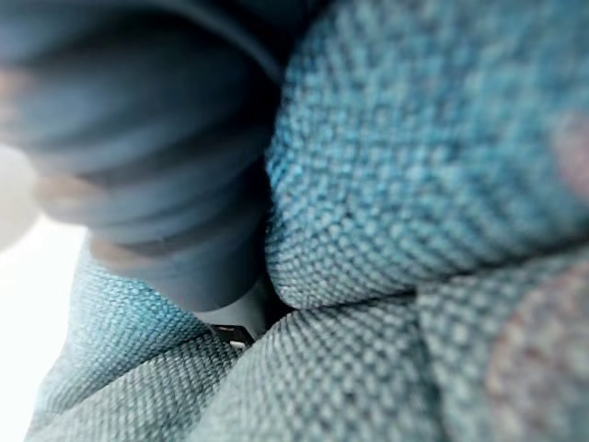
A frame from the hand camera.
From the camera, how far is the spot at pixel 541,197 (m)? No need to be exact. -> The camera is 0.04 meters from the spot at pixel 541,197.
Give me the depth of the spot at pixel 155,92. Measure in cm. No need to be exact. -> Estimated at 4 centimeters.
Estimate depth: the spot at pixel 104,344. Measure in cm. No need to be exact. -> Estimated at 8 centimeters.
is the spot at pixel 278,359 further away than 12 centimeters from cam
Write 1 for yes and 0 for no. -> 0
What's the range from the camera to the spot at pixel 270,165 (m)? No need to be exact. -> About 0.06 meters.
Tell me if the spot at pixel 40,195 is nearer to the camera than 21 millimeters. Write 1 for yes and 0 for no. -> 0
